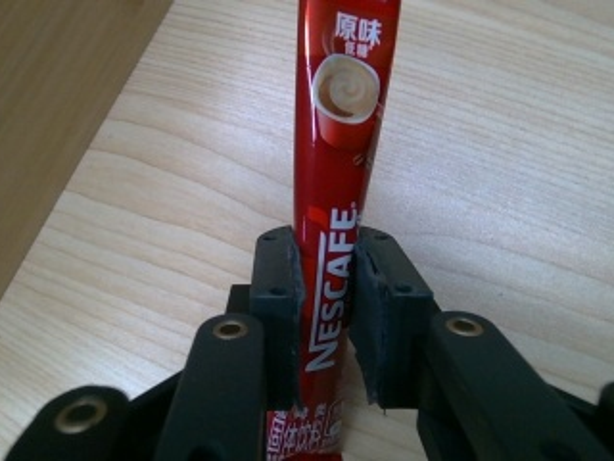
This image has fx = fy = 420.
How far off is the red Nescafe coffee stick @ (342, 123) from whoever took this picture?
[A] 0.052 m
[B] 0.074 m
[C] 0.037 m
[B]
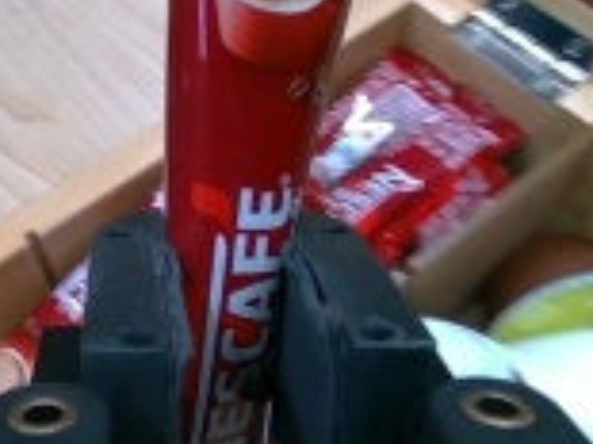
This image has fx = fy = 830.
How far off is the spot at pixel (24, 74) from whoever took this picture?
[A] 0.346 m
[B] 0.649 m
[A]
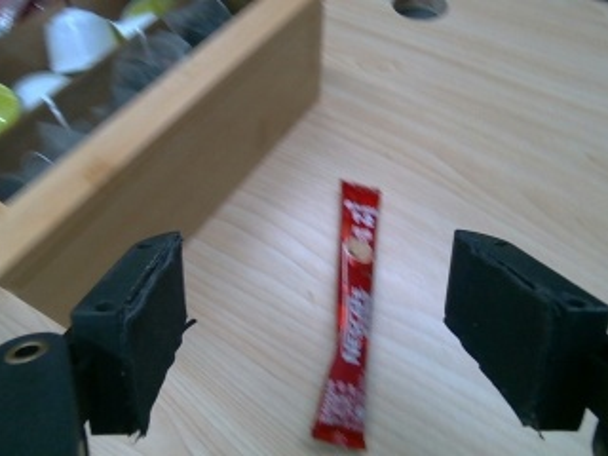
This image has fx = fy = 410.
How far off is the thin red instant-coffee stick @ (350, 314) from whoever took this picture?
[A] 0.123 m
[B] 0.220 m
[B]
